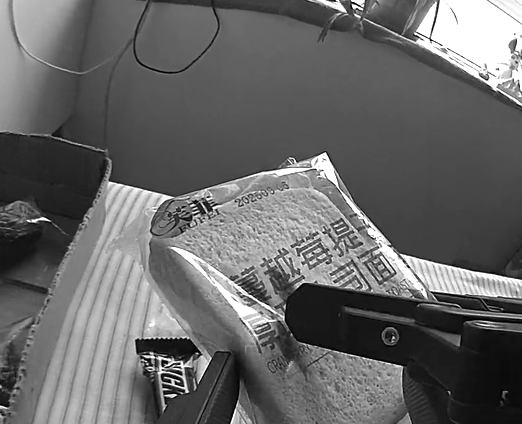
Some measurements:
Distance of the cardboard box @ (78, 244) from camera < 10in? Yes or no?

yes

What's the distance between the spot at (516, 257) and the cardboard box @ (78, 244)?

40.2in

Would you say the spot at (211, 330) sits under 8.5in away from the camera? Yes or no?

yes

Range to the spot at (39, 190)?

11.0in

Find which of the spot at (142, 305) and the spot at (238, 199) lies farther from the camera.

the spot at (142, 305)

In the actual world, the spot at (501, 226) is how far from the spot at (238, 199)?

35.9in

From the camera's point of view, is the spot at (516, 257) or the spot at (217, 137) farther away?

the spot at (516, 257)

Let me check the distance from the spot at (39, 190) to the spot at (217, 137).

18.1in

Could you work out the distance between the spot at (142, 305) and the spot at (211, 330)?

6.1in

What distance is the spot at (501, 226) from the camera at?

32.3in

